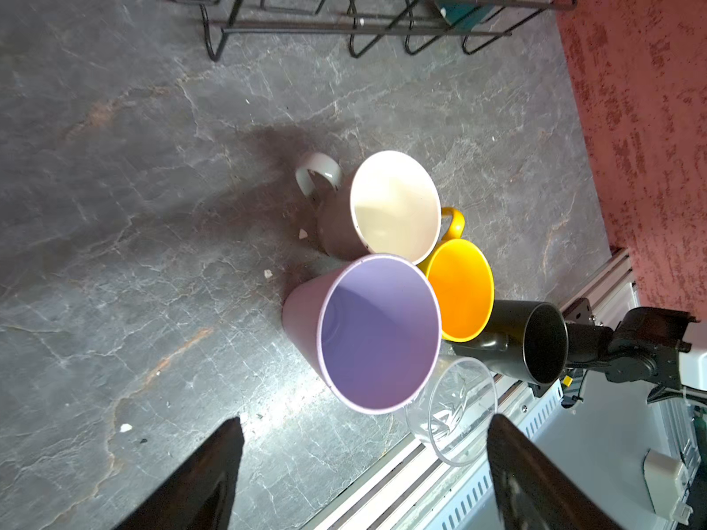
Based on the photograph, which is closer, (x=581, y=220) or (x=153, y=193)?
(x=153, y=193)

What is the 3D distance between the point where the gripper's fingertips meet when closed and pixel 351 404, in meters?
0.071

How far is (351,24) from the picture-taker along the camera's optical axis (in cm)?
32.9

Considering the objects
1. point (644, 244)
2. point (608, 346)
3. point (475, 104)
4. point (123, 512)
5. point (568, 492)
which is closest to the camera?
point (568, 492)

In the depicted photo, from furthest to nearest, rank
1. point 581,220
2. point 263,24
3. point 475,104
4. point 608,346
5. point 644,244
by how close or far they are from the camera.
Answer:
point 644,244 > point 581,220 > point 475,104 > point 608,346 > point 263,24

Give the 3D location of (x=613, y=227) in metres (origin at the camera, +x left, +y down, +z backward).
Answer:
(-0.561, -0.076, -0.620)

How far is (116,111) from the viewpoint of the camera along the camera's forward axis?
23.1cm

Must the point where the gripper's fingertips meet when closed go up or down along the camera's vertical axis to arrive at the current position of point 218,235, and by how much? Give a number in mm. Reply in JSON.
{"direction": "up", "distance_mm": 74}

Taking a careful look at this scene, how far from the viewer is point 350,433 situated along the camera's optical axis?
0.988ft

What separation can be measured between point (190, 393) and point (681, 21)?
82.8cm

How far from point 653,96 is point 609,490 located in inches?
26.01

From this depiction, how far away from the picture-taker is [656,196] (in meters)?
0.547

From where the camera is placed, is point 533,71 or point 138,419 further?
point 533,71

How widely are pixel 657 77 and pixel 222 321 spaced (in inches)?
30.18

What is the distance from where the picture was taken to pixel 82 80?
8.77 inches

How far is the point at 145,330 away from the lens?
0.231 metres

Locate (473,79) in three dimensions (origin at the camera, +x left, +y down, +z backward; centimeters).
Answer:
(-17.2, -24.9, -41.9)

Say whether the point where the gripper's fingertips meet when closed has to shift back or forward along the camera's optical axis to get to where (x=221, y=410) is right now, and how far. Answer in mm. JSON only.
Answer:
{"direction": "forward", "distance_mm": 156}

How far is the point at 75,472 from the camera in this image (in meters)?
0.209

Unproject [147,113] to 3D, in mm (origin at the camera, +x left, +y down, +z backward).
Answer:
(161, -111, -239)

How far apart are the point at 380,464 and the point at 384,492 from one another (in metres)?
0.026

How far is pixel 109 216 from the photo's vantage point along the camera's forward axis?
0.225 metres

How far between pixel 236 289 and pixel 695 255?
0.784 m

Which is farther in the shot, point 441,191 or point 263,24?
point 441,191

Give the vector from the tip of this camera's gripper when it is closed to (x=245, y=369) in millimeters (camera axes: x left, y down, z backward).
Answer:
(95, 34, -167)

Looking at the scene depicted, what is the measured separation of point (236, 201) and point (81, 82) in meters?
0.126

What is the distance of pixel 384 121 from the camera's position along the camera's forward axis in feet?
1.128
